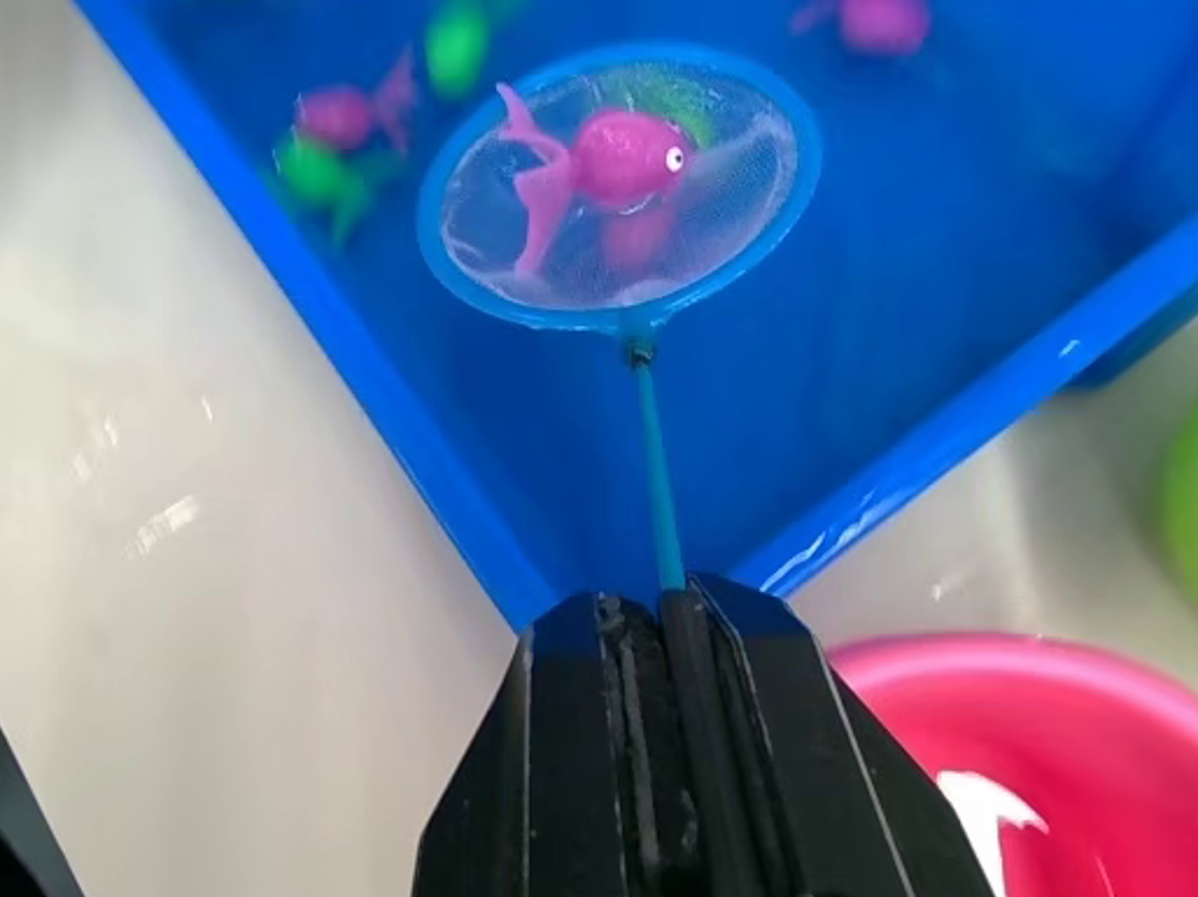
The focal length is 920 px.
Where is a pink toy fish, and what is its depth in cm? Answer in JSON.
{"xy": [341, 117], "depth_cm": 25.9}
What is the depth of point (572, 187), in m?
0.184
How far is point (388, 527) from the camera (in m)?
0.259
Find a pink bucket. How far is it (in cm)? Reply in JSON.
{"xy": [1154, 837], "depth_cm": 16.3}
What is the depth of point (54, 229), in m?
0.315
